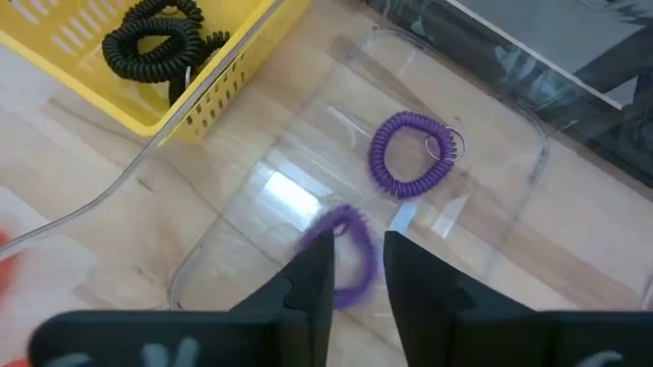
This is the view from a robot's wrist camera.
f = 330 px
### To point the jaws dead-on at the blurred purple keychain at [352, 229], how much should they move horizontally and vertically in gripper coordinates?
You'd move 0.003 metres to the right and 0.033 metres down.

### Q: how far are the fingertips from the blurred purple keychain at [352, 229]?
Looks like 0.078 metres.

